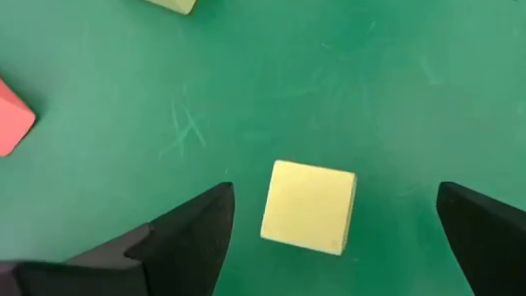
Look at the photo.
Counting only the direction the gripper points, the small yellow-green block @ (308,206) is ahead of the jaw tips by 13 mm.
